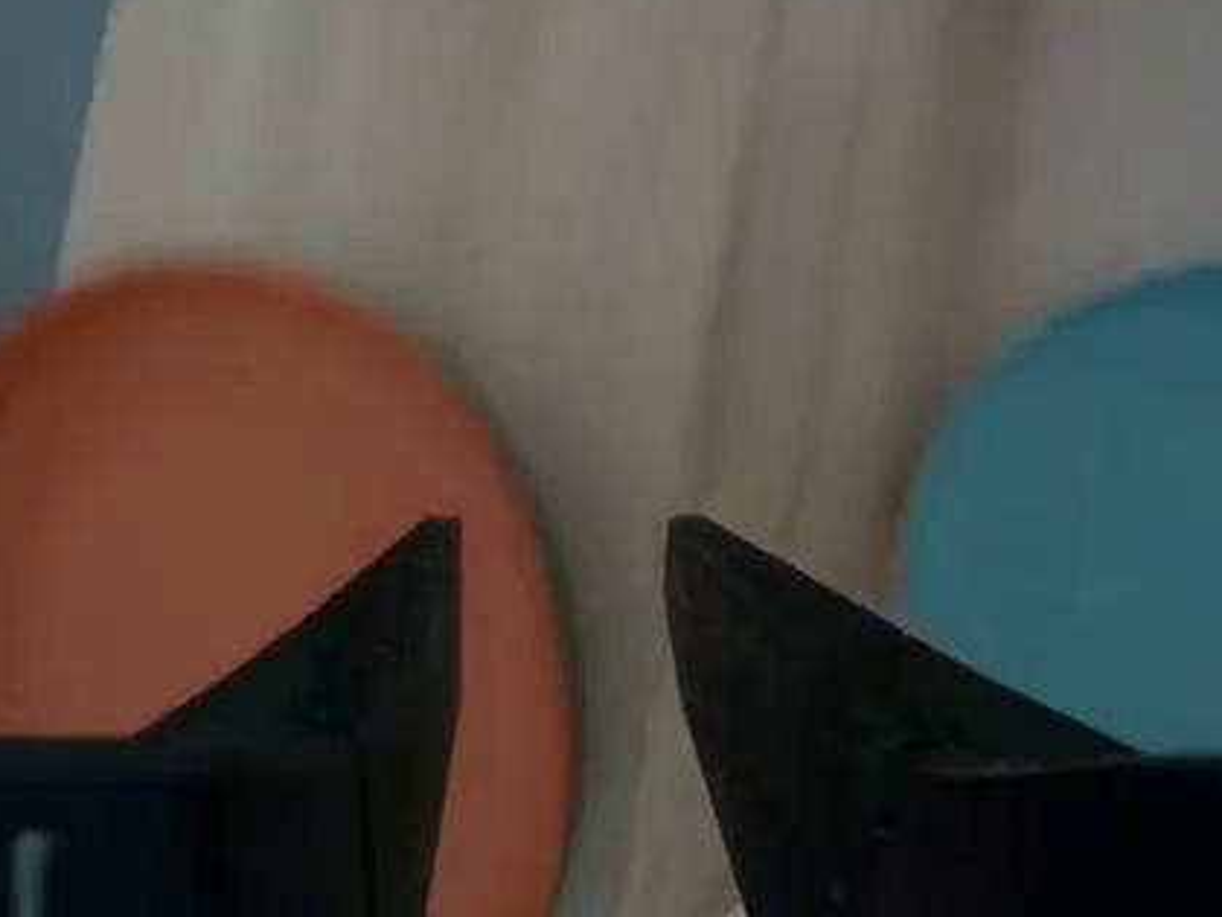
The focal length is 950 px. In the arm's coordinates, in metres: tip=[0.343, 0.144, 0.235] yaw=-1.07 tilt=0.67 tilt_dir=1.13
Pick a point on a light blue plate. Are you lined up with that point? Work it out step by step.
Light blue plate: at (1165, 522)
Where the gripper would land if it went straight down: (822, 570)
Gap right in the image ≈ 0.101 m
Gap up in the image ≈ 0.014 m
Image right, in the arm's axes = (cos(yaw), sin(yaw)) = (cos(-1.07), sin(-1.07)) = (0.480, -0.877)
Image up, in the arm's axes = (-sin(yaw), cos(yaw)) = (0.877, 0.480)
Move = gap right × image right + gap up × image up = 0.101 × (0.480, -0.877) + 0.014 × (0.877, 0.480) = (0.061, -0.082) m
Target = tip + move = (0.343, 0.144) + (0.061, -0.082) = (0.404, 0.062) m
Length of the move = √(0.061² + (-0.082)²) = 0.102 m
Lined up (within 0.02 m)? 0.102 ≥ 0.02, so no
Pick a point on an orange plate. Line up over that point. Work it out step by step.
Orange plate: at (181, 455)
Where the gripper would land if it went straight down: (822, 570)
Gap right in the image ≈ -0.235 m
Gap up in the image ≈ 0.047 m
Image right, in the arm's axes = (cos(yaw), sin(yaw)) = (cos(-1.07), sin(-1.07)) = (0.480, -0.877)
Image up, in the arm's axes = (-sin(yaw), cos(yaw)) = (0.877, 0.480)
Move = gap right × image right + gap up × image up = -0.235 × (0.480, -0.877) + 0.047 × (0.877, 0.480) = (-0.072, 0.229) m
Target = tip + move = (0.343, 0.144) + (-0.072, 0.229) = (0.271, 0.373) m
Length of the move = √((-0.072)² + 0.229²) = 0.240 m
Lined up before moving (within 0.02 m)? 0.240 ≥ 0.02, so no
